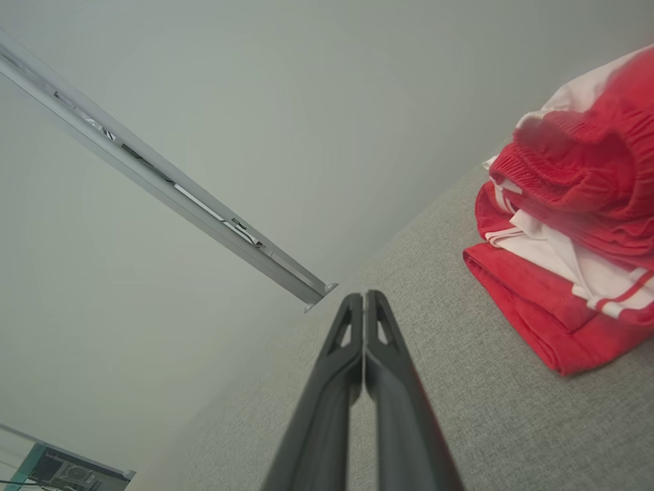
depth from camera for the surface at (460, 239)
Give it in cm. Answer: 28.3 cm.
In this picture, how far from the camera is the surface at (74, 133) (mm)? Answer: Close to 538 mm.
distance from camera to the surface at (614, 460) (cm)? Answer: Somewhere near 11.7 cm.
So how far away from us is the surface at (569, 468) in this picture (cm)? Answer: Close to 12.7 cm.
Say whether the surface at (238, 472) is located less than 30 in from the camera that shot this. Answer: yep
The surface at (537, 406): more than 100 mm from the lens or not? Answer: yep
